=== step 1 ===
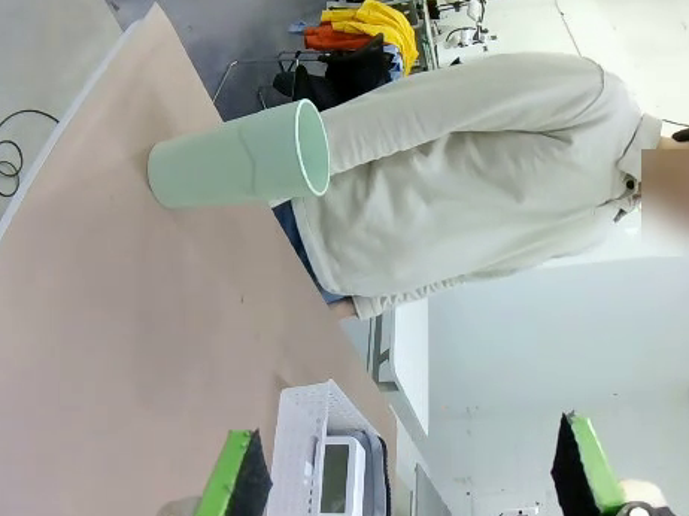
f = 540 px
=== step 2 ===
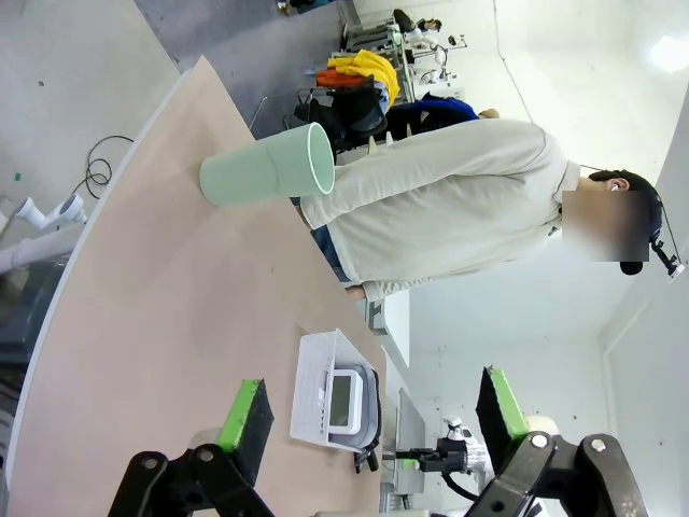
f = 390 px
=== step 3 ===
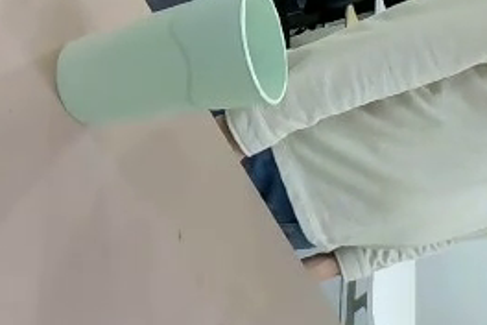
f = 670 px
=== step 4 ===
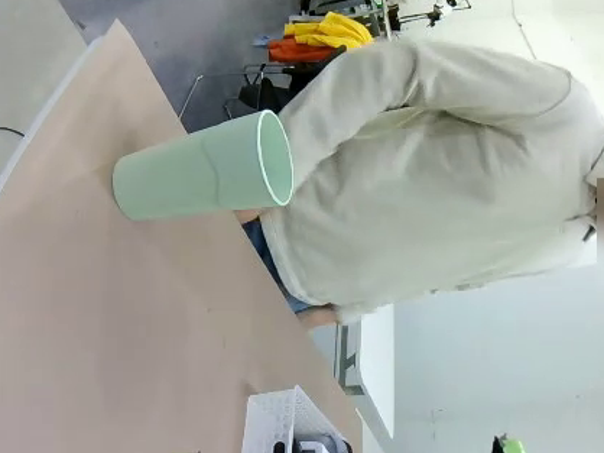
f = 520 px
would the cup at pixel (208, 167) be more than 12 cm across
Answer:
No
